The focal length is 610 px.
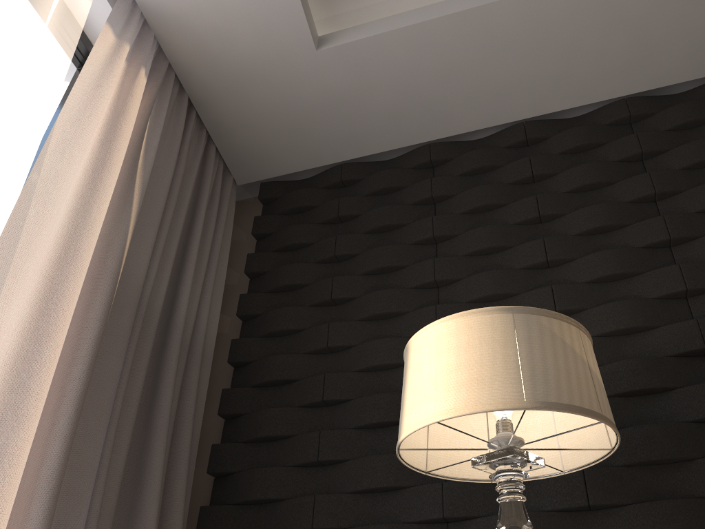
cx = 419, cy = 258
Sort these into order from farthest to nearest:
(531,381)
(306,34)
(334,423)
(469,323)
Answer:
(306,34) > (334,423) > (469,323) > (531,381)

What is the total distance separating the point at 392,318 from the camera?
2.16 metres

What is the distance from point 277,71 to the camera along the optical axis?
7.45 ft

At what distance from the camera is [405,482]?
1.79 metres

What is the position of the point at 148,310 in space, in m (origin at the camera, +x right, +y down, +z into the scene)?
(-0.87, 0.17, 1.95)

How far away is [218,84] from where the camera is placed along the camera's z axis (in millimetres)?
2313

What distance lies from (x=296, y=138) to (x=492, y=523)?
167 cm

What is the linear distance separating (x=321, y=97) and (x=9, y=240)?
126 cm

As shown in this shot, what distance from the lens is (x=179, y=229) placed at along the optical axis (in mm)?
2175

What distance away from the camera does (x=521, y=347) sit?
1171 millimetres

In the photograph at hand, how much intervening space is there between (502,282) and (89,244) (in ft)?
4.12

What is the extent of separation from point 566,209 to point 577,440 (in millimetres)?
994

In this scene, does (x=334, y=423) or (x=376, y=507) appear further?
(x=334, y=423)

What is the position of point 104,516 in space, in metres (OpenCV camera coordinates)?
(-0.81, 0.67, 1.56)

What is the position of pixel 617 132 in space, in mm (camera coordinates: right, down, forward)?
(765, -485, 2337)

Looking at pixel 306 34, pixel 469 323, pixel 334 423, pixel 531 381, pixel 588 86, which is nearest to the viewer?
pixel 531 381

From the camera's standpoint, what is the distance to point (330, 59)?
2.23 meters

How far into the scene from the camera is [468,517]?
5.55ft

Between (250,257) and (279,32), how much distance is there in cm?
89

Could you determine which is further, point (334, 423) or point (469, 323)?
point (334, 423)

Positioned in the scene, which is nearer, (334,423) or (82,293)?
(82,293)

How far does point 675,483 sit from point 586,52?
4.88ft

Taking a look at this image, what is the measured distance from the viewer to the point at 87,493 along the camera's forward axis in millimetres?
1479
